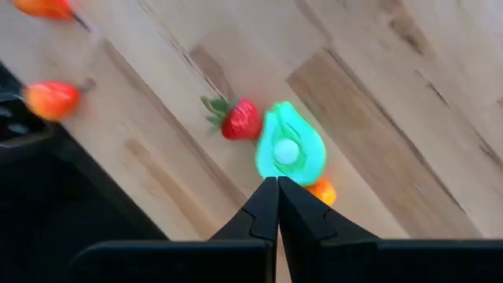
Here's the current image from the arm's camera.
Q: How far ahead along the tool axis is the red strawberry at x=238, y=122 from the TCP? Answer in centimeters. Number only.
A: 7.2
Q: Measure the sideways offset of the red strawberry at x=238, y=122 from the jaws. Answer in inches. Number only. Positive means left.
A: 0.9
